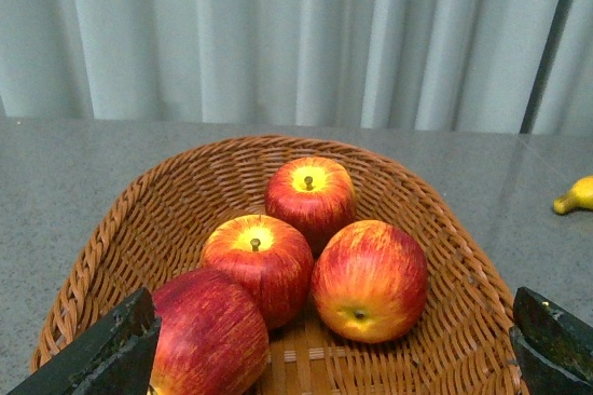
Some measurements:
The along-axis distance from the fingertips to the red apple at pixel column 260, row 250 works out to 5 in.
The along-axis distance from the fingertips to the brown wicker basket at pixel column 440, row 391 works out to 3 in.
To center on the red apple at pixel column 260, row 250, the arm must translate left.
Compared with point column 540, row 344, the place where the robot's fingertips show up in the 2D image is higher.
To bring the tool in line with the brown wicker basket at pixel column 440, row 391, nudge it right.
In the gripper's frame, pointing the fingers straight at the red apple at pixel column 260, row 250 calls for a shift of 1 in to the left and 3 in down.
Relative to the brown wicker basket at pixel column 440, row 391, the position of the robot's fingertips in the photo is higher.
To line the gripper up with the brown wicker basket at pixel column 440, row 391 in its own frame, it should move 3 in to the right and 5 in down.
